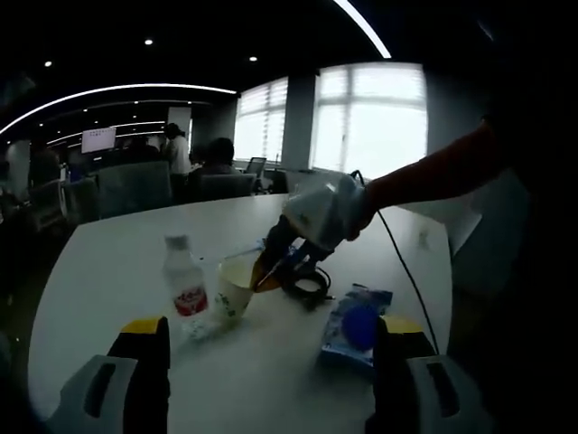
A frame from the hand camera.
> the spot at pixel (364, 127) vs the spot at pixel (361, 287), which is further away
the spot at pixel (364, 127)
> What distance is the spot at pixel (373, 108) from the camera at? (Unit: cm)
209 centimetres
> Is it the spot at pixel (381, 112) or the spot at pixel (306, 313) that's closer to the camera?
the spot at pixel (306, 313)
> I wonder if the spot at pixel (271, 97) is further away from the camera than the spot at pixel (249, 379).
yep
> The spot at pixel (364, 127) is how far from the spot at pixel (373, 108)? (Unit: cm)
34 centimetres
